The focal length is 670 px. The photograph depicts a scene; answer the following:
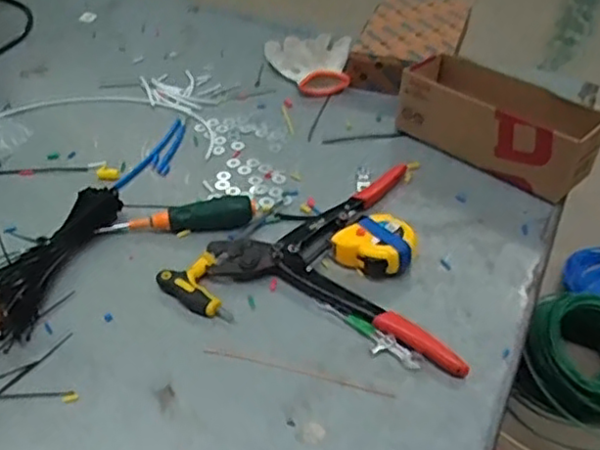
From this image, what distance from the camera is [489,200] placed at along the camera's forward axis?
78.3 centimetres

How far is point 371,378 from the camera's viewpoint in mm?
580

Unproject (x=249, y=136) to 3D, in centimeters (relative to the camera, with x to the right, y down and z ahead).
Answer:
(-6.7, -11.7, 87.6)

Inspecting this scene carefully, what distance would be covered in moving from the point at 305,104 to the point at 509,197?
0.314 m

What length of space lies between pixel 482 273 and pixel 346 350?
0.176m

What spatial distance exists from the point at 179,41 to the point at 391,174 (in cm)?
48.5

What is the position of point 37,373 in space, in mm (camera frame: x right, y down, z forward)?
(-228, 129, 570)

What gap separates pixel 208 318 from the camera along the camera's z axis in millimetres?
621

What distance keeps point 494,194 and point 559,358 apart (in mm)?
416

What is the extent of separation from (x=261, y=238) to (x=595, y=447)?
0.656 metres

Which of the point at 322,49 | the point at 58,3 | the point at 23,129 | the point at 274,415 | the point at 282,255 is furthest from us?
the point at 58,3

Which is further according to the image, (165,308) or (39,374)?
(165,308)

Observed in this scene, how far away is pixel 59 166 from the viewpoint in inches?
32.26

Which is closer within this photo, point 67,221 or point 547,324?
point 67,221

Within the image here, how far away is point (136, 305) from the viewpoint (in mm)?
633

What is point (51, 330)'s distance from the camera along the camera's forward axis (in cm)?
60.9

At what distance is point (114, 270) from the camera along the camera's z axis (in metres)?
0.672

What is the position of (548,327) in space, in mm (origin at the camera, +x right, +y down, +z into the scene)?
(403, 166, 1107)

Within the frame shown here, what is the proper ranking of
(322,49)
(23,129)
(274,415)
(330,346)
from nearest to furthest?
(274,415) → (330,346) → (23,129) → (322,49)

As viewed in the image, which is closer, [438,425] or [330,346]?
[438,425]

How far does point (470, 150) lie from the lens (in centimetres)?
82.4

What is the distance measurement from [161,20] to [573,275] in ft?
3.028

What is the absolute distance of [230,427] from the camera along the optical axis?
53.4 centimetres
